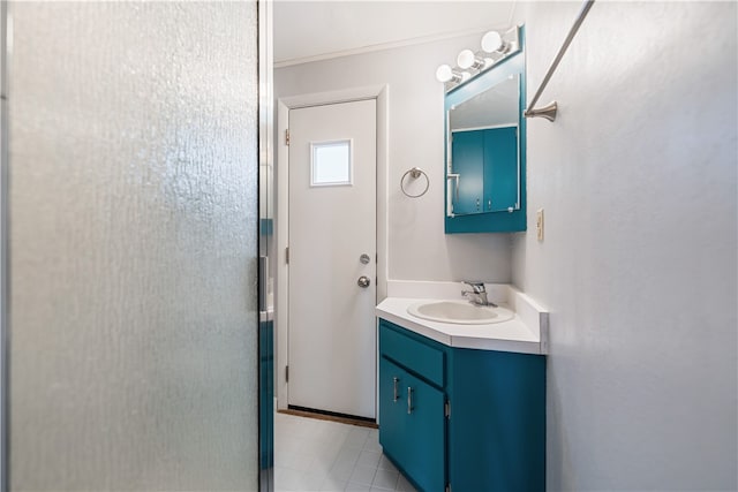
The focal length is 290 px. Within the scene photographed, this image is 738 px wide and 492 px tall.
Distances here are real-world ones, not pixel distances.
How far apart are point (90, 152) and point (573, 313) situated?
102cm

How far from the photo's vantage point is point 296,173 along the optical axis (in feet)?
6.27

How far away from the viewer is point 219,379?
24.6 inches

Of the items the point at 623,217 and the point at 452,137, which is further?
the point at 452,137

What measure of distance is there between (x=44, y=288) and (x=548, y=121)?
1.26 meters

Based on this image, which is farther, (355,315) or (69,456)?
(355,315)

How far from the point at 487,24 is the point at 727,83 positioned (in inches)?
66.1

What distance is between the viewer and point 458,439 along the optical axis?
1013 mm

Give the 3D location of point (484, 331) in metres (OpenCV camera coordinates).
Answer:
(0.42, 0.31, 1.05)

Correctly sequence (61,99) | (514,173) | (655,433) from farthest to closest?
1. (514,173)
2. (655,433)
3. (61,99)

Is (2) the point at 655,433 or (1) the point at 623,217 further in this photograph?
(1) the point at 623,217

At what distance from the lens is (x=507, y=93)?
1358 millimetres

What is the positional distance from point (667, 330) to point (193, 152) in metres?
0.85

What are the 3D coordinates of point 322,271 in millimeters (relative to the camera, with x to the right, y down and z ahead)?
(-302, 164, 1873)

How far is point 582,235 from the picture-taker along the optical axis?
0.69 metres

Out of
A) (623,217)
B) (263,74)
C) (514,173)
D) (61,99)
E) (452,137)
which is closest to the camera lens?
(61,99)

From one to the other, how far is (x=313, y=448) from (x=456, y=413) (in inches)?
37.1

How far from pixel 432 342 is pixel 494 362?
218 mm

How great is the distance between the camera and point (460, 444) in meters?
1.01

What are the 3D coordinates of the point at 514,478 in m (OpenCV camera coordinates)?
(0.49, 0.79, 0.98)

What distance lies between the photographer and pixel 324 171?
188 centimetres

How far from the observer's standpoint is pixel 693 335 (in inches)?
14.8

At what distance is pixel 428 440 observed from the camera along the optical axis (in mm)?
1126
